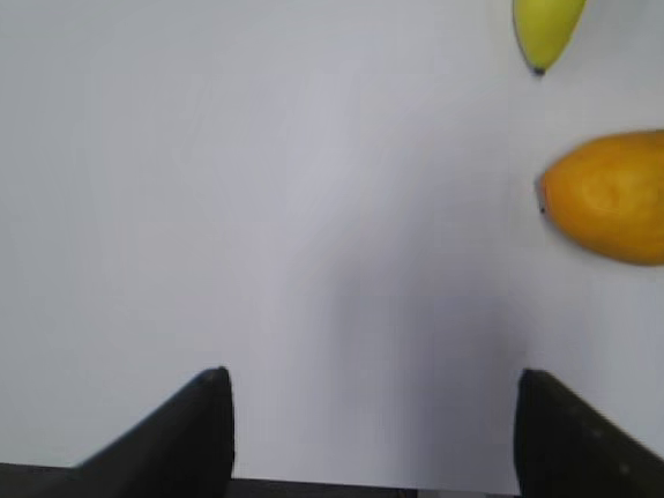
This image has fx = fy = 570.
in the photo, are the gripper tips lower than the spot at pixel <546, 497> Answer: no
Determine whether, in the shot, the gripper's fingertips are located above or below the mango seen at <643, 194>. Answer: below
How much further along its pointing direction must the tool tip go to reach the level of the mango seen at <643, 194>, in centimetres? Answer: roughly 12.8 cm
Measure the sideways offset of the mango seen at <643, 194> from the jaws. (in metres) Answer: right: 0.113 m
